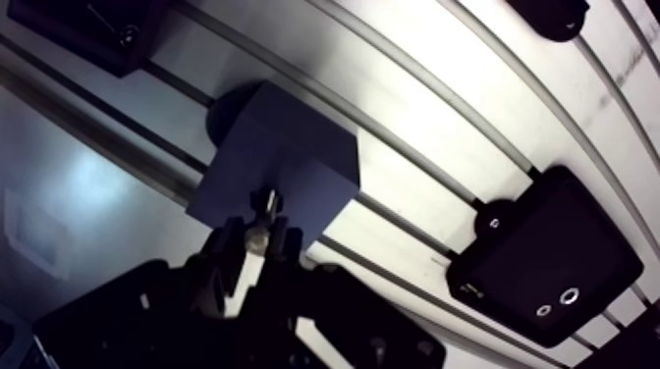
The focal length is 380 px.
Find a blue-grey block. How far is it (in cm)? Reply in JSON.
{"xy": [287, 151], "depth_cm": 19.1}
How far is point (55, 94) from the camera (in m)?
0.25
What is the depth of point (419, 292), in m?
0.34
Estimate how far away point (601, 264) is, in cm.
30.9
